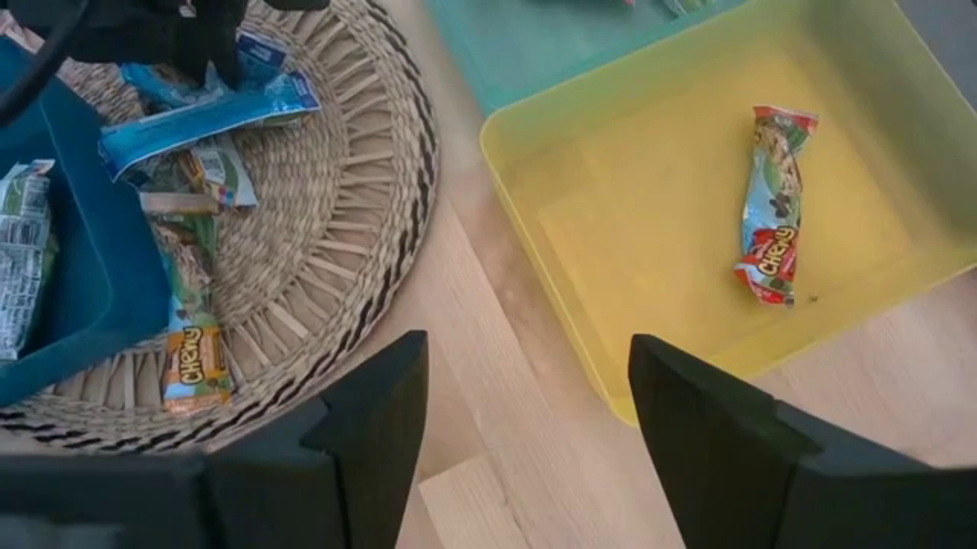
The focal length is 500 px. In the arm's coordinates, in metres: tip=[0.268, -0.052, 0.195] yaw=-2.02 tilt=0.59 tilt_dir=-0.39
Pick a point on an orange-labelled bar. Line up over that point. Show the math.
Orange-labelled bar: at (196, 366)
Going straight down, the gripper lands at: (518, 378)
Error right in the image ≈ -0.188 m
Error up in the image ≈ 0.006 m
Image right, in the arm's axes = (cos(yaw), sin(yaw)) = (cos(-2.02), sin(-2.02)) = (-0.434, -0.901)
Image up, in the arm's axes = (-sin(yaw), cos(yaw)) = (0.901, -0.434)
Move = error right × image right + error up × image up = -0.188 × (-0.434, -0.901) + 0.006 × (0.901, -0.434) = (0.087, 0.167) m
Target = tip + move = (0.268, -0.052) + (0.087, 0.167) = (0.355, 0.115) m
Distance to move = √(0.087² + 0.167²) = 0.188 m
Already lined up (within 0.02 m)? 0.188 ≥ 0.02, so no
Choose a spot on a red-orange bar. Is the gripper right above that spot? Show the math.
Red-orange bar: at (771, 206)
Going straight down, the gripper lands at: (518, 378)
Error right in the image ≈ 0.157 m
Error up in the image ≈ 0.103 m
Image right, in the arm's axes = (cos(yaw), sin(yaw)) = (cos(-2.02), sin(-2.02)) = (-0.434, -0.901)
Image up, in the arm's axes = (-sin(yaw), cos(yaw)) = (0.901, -0.434)
Move = error right × image right + error up × image up = 0.157 × (-0.434, -0.901) + 0.103 × (0.901, -0.434) = (0.025, -0.186) m
Target = tip + move = (0.268, -0.052) + (0.025, -0.186) = (0.293, -0.238) m
Distance to move = √(0.025² + (-0.186)²) = 0.188 m
Lined up (within 0.02 m)? 0.188 ≥ 0.02, so no
